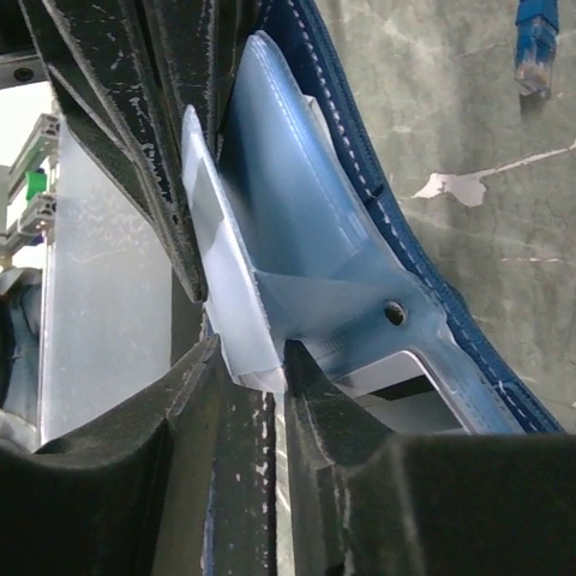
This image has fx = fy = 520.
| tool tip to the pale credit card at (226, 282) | 3.1 centimeters |
